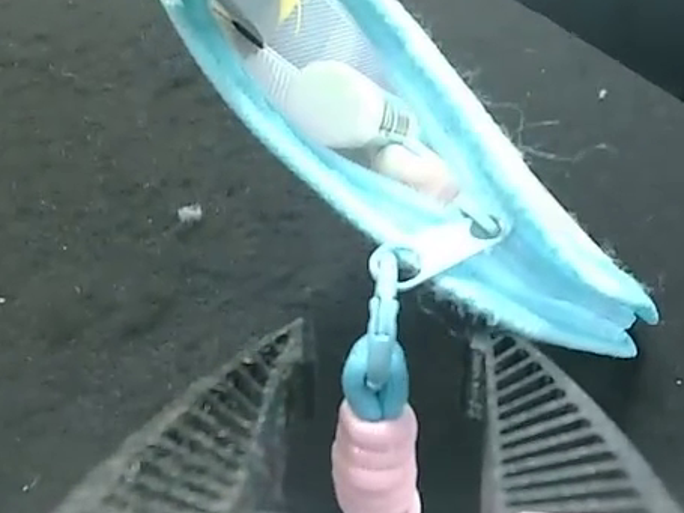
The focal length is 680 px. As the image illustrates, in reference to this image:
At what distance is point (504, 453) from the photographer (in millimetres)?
93

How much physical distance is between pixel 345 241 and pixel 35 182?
0.127 m

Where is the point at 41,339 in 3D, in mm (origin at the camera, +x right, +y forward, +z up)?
(-100, 235, -27)

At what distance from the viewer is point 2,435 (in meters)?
0.212

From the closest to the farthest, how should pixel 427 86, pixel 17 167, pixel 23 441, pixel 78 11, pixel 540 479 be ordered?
pixel 540 479, pixel 427 86, pixel 23 441, pixel 17 167, pixel 78 11

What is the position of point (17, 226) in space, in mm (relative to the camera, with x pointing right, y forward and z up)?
(-122, 263, 12)

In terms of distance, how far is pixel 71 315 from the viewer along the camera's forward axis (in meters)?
0.243

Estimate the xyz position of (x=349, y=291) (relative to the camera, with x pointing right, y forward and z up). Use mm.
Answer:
(3, 268, -14)

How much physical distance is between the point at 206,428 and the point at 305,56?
0.089m

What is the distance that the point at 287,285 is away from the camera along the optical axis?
0.872 feet

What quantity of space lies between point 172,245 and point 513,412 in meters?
0.194

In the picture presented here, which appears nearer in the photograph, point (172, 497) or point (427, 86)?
point (172, 497)

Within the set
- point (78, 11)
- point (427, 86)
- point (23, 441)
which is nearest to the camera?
point (427, 86)

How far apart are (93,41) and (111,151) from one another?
3.45 inches

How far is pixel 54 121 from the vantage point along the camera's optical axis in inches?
12.05

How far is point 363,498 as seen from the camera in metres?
0.132

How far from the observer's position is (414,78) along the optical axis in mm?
148

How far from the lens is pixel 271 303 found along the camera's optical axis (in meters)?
0.258

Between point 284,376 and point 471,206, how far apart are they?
62 millimetres

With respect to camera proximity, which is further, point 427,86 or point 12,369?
point 12,369

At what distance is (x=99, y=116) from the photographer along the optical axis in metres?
0.313

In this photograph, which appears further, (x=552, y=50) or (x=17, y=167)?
(x=552, y=50)

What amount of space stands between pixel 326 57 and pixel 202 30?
1.11 inches
